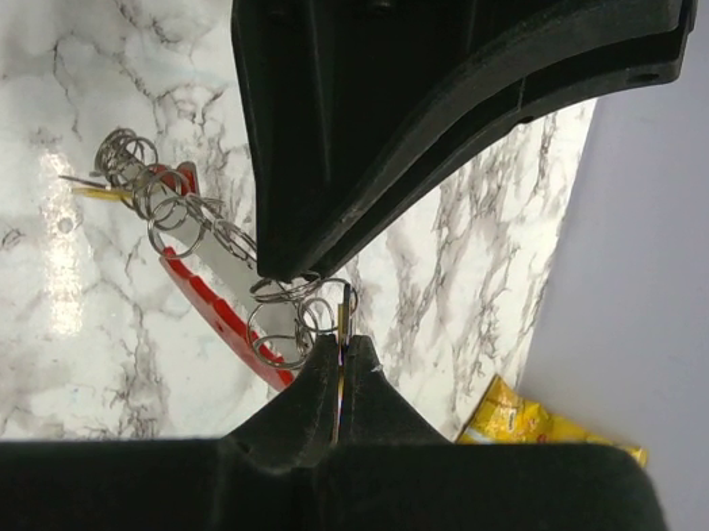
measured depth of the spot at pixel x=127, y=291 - 37.0 cm
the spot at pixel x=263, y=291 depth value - 18.5 cm
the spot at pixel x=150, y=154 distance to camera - 35.0 cm
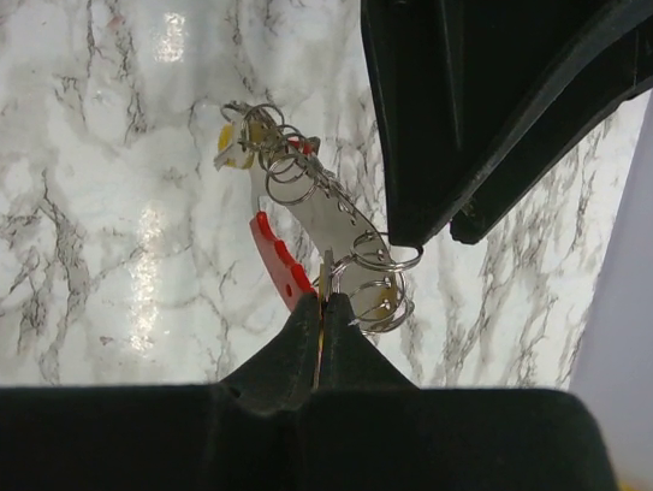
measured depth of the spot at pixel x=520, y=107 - 12.2 cm
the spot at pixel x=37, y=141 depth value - 30.7 cm
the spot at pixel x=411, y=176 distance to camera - 14.4 cm
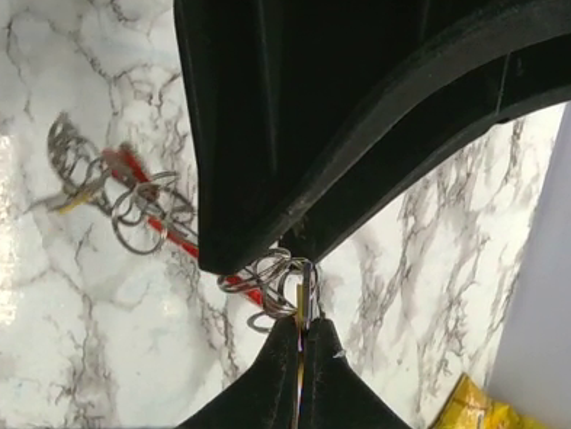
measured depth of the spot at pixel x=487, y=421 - 65.9 cm
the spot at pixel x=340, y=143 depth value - 13.7 cm
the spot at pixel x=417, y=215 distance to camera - 54.7 cm
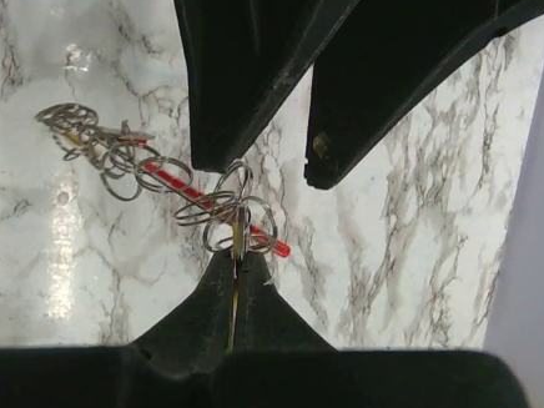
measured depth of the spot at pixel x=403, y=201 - 54.5 cm
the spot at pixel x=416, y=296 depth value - 58.9 cm
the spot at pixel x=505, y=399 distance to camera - 3.3 cm
